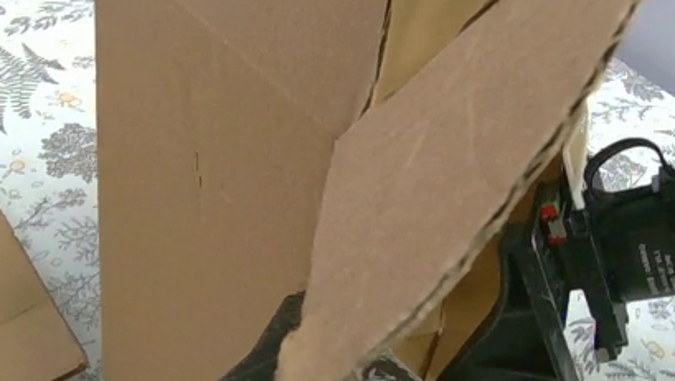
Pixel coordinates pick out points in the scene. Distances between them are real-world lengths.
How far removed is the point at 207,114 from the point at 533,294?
0.191 m

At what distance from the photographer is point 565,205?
0.328 m

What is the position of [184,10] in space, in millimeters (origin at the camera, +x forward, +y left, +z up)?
(184, 39, 46)

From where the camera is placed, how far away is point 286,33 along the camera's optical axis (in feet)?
0.469

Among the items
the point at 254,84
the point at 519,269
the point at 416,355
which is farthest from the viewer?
the point at 416,355

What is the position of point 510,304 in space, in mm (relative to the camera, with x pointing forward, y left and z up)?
(326, -80, -53)

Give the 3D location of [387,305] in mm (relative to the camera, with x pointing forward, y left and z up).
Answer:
(72, -5, -12)

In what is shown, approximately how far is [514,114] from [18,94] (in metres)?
0.545

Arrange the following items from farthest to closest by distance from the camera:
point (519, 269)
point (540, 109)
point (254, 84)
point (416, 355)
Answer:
point (416, 355) → point (519, 269) → point (254, 84) → point (540, 109)

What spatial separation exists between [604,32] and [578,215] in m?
0.272

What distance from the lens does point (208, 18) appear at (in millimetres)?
172

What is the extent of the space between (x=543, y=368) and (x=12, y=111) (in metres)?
0.420

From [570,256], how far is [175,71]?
8.48 inches

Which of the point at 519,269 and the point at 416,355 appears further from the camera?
the point at 416,355

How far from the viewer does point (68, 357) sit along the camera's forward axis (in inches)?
15.45

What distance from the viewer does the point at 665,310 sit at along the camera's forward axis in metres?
0.540

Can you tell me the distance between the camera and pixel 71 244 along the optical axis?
461 mm

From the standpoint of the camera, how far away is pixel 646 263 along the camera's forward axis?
0.330 metres

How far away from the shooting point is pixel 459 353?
36.1cm

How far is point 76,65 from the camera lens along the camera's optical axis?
1.914 ft

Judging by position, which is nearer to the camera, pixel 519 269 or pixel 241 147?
pixel 241 147

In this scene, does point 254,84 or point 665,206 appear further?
point 665,206

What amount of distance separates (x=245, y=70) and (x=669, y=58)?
0.730 meters
